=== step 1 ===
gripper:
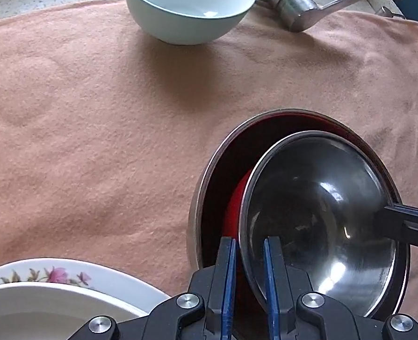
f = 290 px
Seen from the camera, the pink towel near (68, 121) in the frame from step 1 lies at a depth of 7.1 inches.
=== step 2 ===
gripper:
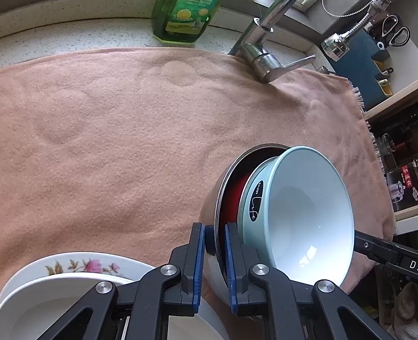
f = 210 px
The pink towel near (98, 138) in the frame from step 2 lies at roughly 6.6 inches from the camera.
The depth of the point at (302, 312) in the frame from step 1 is 2.8 inches.
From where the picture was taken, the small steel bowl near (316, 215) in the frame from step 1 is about 6.6 inches away.
